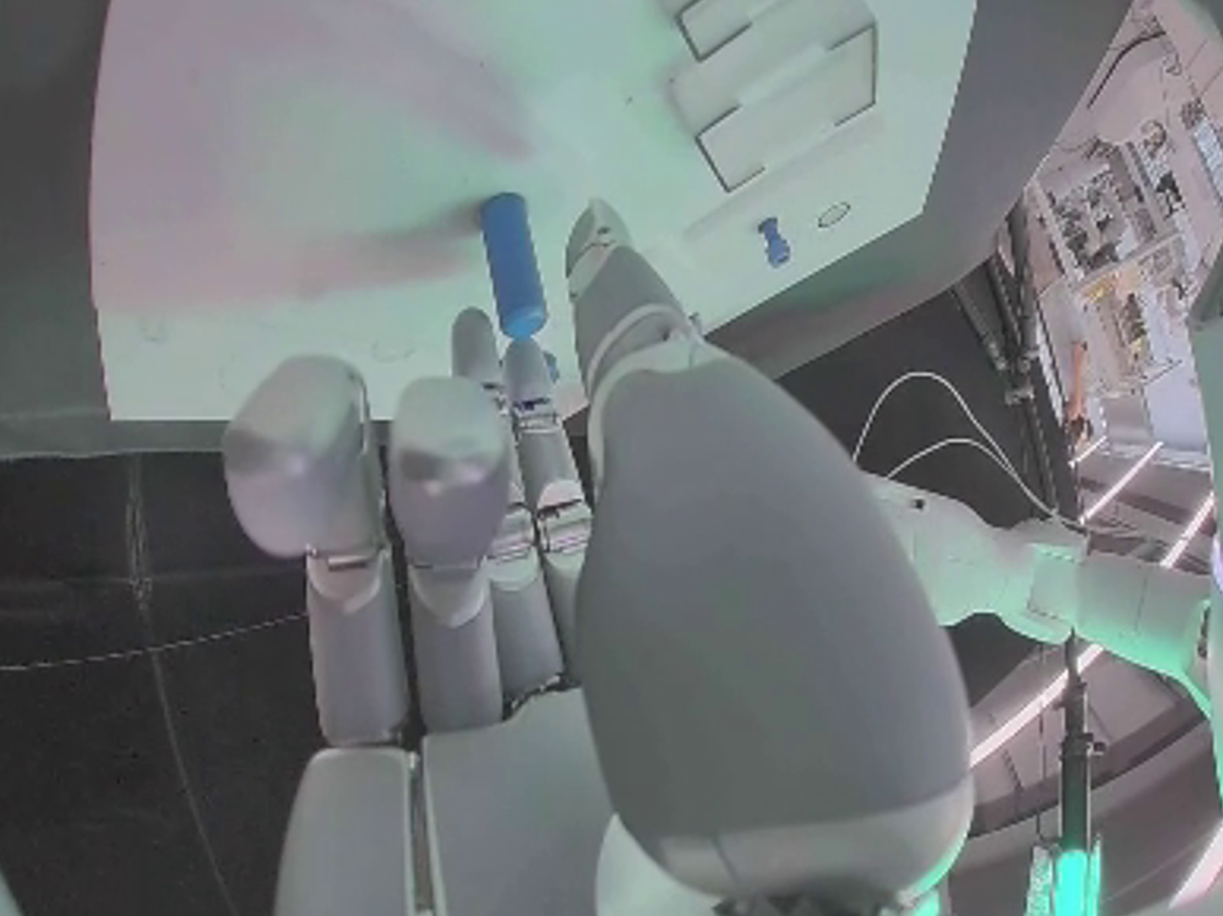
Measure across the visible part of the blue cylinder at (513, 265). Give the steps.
Real size ≈ 4.4 cm
Opposite edges: (500, 194), (527, 337)
Apparent size = √((527 - 500)² + (337 - 194)²) = 146 px
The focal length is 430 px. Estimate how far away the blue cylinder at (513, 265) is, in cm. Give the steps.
Depth = focal length × real size / apparent size = 430 × 4.4 / 146 = 13.0 cm
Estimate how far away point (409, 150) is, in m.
0.11
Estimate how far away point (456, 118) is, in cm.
11.1
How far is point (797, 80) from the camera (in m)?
0.12
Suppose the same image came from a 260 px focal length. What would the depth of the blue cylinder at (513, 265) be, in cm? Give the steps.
Depth = focal length × real size / apparent size = 260 × 4.4 / 146 = 7.8 cm
